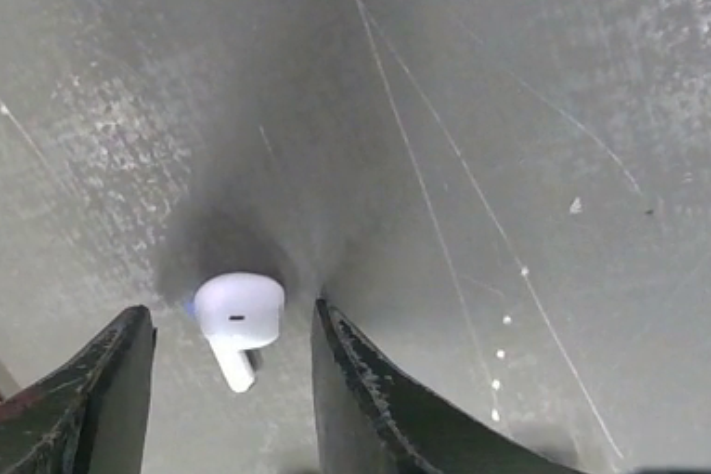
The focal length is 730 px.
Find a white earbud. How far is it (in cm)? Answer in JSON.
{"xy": [236, 305], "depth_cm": 14.1}
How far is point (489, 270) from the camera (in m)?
0.138
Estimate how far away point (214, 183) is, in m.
0.140
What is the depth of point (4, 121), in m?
0.142
